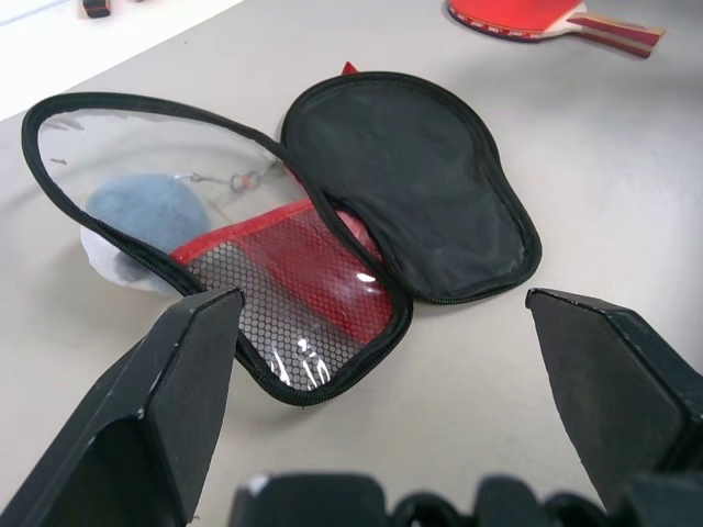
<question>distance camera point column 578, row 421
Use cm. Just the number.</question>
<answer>8.3</answer>
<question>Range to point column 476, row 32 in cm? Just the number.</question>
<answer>45.0</answer>
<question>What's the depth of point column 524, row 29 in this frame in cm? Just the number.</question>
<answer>44.2</answer>
